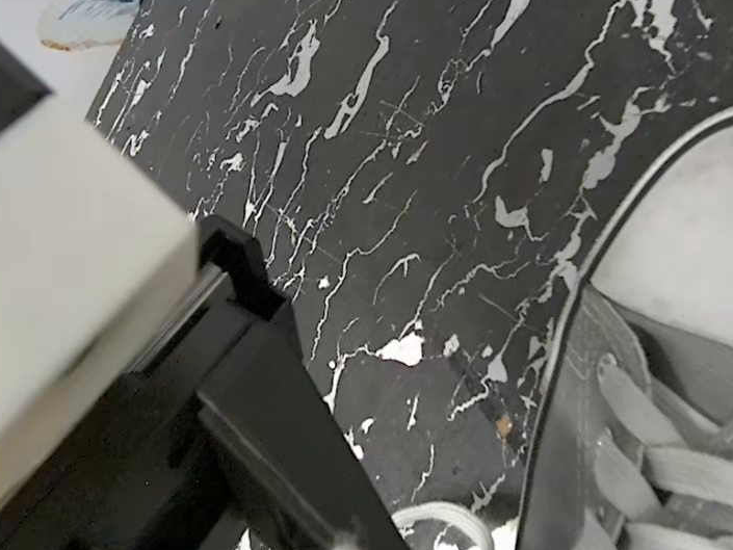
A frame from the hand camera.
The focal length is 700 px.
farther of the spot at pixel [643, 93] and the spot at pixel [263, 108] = spot at pixel [263, 108]
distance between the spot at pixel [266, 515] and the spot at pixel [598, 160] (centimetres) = 15
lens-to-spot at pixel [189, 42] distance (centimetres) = 46
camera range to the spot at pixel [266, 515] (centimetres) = 15
